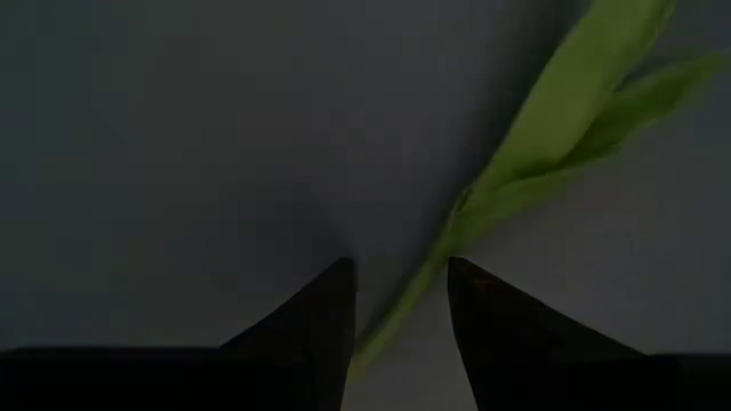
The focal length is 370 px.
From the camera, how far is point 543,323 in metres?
0.065

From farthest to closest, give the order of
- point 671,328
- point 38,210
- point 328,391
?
point 671,328
point 38,210
point 328,391

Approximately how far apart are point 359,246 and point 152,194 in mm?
57

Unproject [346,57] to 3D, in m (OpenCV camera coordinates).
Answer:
(-0.005, -0.037, 0.092)

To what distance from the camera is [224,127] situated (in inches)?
3.66

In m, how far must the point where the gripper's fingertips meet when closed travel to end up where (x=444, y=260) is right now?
0.015

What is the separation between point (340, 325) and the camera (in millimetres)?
79

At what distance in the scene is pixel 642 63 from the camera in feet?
0.346

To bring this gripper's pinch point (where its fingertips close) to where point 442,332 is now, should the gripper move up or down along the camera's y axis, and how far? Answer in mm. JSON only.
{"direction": "down", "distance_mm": 23}

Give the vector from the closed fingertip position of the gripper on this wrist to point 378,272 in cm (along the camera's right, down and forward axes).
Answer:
(-0.7, 0.1, 0.3)

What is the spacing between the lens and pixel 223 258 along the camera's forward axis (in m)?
0.103

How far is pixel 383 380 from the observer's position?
0.125m

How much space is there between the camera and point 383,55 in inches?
3.69

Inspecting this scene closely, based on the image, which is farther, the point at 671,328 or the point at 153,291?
the point at 671,328

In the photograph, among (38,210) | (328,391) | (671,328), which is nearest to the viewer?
(328,391)

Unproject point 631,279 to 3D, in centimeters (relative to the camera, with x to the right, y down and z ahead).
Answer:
(9.1, 2.5, 12.8)

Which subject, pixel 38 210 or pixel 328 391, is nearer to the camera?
pixel 328 391

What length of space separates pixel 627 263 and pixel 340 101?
0.110 m

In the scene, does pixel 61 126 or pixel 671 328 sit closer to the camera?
pixel 61 126

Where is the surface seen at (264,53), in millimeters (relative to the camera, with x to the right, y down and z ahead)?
(-25, -37, 89)

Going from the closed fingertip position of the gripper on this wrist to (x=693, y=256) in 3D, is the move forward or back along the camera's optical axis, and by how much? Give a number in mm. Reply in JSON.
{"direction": "forward", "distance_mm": 20}

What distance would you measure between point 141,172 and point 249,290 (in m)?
0.043

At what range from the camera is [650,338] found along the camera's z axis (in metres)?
0.137

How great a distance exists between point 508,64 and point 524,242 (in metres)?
0.055

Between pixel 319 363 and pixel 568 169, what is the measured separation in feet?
0.296

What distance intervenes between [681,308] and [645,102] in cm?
8.2

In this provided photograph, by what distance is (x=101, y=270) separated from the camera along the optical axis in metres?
0.099
